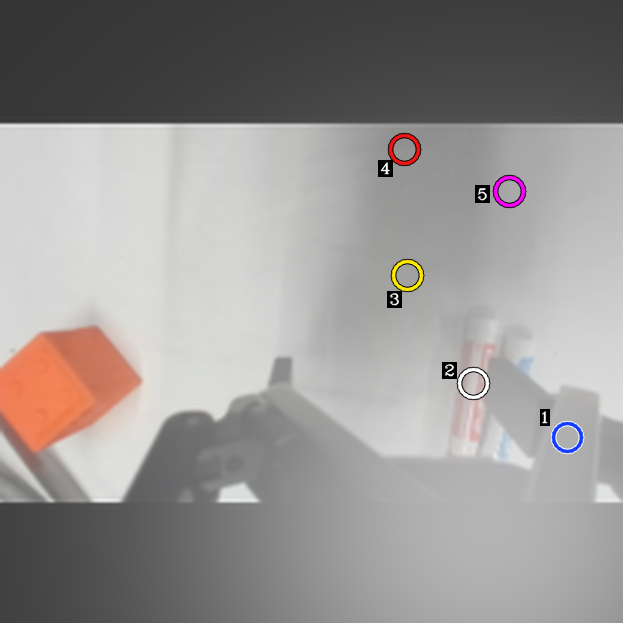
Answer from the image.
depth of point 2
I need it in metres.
About 0.250 m

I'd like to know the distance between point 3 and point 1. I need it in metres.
About 0.182 m

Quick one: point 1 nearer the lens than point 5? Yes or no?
Yes

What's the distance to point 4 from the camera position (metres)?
About 0.255 m

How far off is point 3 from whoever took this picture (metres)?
About 0.258 m

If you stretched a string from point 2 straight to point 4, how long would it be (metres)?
About 0.171 m

